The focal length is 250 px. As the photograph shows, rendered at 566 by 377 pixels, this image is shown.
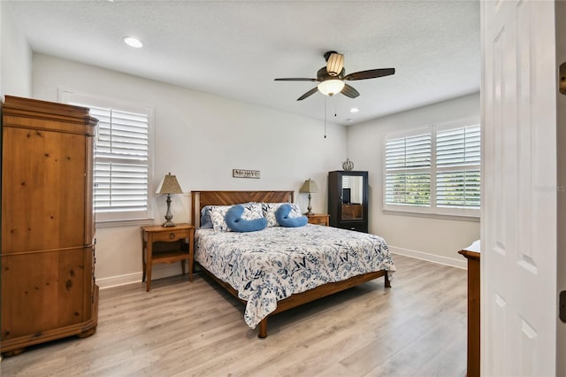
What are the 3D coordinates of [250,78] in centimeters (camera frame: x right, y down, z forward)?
(-44, -149, 343)

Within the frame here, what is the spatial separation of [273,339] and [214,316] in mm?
709

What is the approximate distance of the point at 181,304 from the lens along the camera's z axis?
275 centimetres

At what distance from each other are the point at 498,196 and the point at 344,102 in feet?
12.1

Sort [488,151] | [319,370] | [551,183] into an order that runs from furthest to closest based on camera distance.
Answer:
[319,370] > [488,151] > [551,183]

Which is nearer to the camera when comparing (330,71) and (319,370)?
(319,370)

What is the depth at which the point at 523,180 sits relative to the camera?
31.1 inches

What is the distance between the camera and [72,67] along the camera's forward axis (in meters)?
3.05

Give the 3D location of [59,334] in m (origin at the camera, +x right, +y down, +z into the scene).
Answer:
(-1.76, 1.16, 2.00)

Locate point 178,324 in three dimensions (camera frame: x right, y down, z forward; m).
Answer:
(-0.97, 1.26, 2.35)

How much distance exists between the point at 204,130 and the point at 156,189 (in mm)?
1168

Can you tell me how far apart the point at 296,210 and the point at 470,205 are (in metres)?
2.73

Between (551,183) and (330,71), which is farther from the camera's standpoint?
(330,71)

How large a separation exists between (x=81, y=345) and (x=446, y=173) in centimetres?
512

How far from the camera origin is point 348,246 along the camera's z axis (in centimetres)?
286

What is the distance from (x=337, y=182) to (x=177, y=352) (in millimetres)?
4095

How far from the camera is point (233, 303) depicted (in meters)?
2.77

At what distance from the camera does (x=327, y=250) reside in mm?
2678

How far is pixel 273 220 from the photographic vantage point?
4.02m

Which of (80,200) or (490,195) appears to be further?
(80,200)

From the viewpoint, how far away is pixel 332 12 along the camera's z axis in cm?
215

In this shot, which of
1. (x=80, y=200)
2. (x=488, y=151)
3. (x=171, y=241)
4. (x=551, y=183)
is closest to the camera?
(x=551, y=183)

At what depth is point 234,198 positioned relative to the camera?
4184mm
